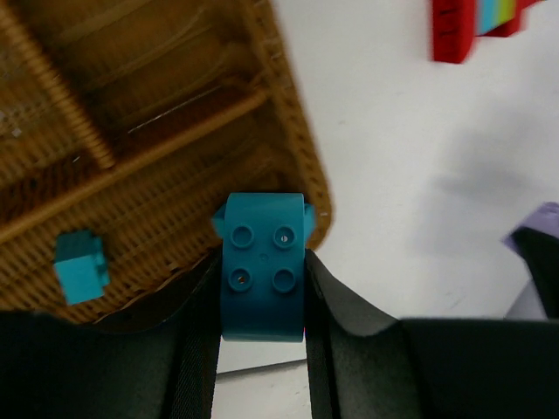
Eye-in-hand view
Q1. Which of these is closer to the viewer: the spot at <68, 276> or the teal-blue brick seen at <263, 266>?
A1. The teal-blue brick seen at <263, 266>

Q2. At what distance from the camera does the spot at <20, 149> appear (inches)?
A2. Approx. 7.3 in

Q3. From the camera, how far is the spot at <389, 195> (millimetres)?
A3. Approx. 355 mm

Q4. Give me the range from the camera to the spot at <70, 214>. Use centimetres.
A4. Approx. 21.2 cm

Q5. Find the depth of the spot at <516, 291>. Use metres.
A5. Approx. 0.661 m

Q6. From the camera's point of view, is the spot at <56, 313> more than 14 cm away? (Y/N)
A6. Y

